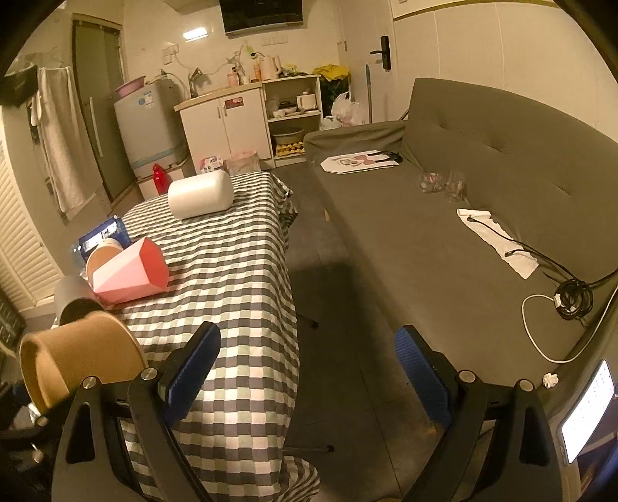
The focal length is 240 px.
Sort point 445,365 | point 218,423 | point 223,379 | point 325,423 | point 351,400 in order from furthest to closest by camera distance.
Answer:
1. point 351,400
2. point 325,423
3. point 223,379
4. point 218,423
5. point 445,365

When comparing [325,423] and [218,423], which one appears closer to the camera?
[218,423]

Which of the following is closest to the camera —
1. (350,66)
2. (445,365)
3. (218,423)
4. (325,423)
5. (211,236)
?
(445,365)

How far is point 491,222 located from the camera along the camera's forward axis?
57.7 centimetres

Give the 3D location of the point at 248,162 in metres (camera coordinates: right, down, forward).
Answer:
(-0.449, -0.716, 1.620)

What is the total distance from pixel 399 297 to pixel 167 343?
16.55 inches

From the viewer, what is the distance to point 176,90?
152.8cm

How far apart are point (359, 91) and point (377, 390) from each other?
205.0cm

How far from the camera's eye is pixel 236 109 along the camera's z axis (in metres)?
1.576

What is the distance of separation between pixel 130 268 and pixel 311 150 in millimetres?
1046

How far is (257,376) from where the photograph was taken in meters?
0.161

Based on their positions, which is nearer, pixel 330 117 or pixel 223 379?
pixel 223 379

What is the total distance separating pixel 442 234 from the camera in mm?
578

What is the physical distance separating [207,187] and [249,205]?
0.077m

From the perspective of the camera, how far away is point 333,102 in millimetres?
1756

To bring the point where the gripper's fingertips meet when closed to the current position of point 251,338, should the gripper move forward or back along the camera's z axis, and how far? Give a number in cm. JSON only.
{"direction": "forward", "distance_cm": 5.7}

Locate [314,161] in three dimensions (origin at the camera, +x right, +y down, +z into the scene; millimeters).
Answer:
(27, -469, 1083)

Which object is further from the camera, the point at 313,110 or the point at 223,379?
the point at 313,110

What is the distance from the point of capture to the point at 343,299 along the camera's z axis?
34.24 inches

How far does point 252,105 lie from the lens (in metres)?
1.586

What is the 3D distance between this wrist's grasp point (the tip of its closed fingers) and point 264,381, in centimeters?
7.2

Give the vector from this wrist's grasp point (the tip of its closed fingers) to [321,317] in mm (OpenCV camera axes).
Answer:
(43, 166, 690)

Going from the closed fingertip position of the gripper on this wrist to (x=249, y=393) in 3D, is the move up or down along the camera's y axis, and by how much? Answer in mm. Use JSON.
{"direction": "down", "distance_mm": 60}

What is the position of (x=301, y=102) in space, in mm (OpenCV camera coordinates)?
(-68, -1372, 1756)

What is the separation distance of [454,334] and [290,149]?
1.953 m

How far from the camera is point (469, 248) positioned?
522 mm

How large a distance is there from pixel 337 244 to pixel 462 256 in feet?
2.151
